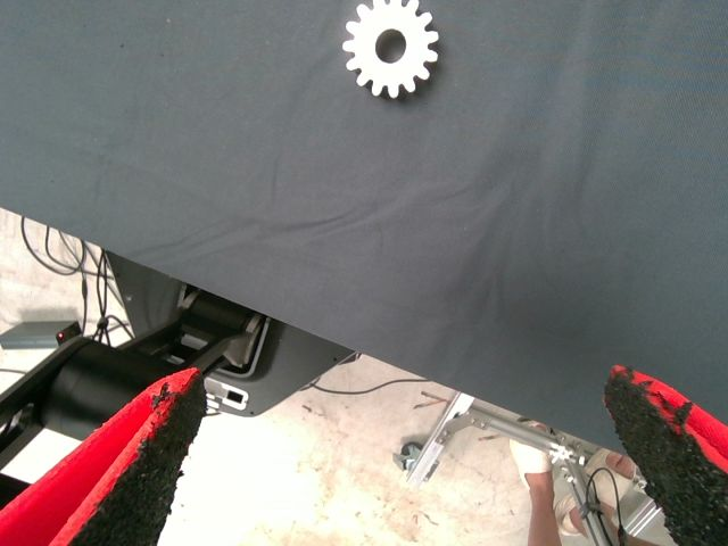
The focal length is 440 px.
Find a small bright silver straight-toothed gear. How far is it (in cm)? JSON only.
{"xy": [388, 16], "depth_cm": 22.3}
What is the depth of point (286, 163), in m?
0.279
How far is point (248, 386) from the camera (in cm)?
99.1
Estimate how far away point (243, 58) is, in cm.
26.1
